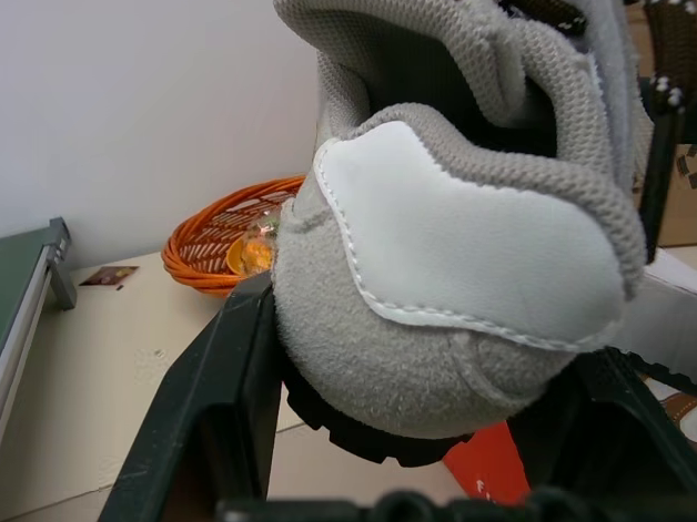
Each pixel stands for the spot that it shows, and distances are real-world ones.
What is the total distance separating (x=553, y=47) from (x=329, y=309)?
50 millimetres

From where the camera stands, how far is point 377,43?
0.082 metres

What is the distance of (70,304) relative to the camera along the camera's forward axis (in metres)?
0.486

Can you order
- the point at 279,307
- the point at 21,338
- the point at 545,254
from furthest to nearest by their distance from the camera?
1. the point at 21,338
2. the point at 279,307
3. the point at 545,254

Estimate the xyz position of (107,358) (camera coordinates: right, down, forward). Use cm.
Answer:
(-22.1, 9.0, 39.7)

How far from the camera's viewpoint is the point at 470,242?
5.8 centimetres

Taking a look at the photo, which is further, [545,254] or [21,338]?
[21,338]

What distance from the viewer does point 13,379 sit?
291 mm

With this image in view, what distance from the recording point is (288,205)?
3.25 inches

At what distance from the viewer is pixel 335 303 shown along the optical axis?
69 millimetres

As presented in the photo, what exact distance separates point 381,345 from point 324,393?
1.7 cm

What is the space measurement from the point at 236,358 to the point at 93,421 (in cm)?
33.2

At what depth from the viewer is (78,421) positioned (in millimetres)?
329

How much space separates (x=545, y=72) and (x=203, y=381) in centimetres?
6.6

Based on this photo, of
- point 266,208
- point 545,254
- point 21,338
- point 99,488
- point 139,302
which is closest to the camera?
point 545,254

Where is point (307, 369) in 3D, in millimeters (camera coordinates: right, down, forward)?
(-7, 19, 75)

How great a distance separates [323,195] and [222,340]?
2.9 centimetres

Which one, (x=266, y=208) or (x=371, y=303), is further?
(x=266, y=208)

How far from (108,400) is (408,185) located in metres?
0.368

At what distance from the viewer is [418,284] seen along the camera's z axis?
2.43 inches

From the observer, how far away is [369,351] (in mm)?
65

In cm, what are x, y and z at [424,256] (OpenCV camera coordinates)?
(1.1, -0.1, 6.1)
